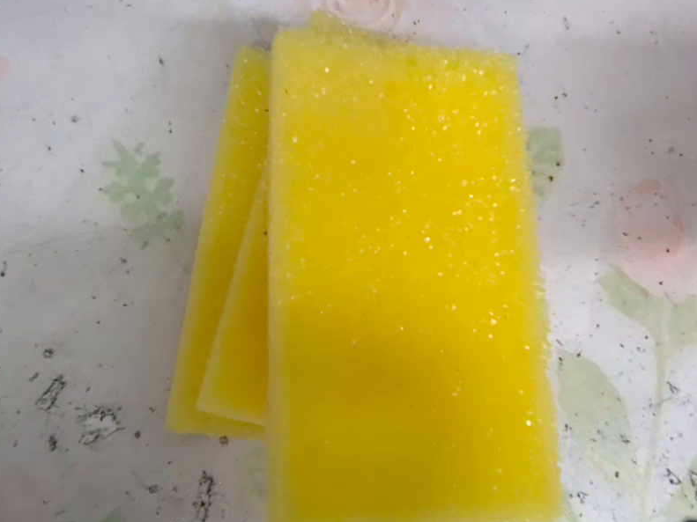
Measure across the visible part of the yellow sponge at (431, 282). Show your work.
Physical size: about 6.9 cm
Edges: (267, 287), (540, 279)
Size in pixels = sqrt((540 - 267)^2 + (287 - 279)^2) = 273 px
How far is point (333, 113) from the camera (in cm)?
15.2
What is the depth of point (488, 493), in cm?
13.5
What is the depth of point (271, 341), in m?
0.14
